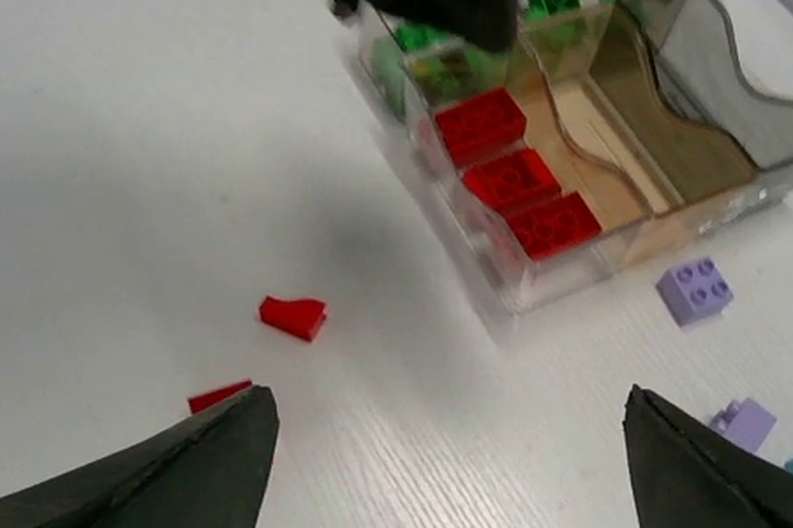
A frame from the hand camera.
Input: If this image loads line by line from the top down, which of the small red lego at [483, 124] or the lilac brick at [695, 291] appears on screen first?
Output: the small red lego
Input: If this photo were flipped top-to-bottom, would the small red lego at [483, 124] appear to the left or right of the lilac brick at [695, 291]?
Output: left
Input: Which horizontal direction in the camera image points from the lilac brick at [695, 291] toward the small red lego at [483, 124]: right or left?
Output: left
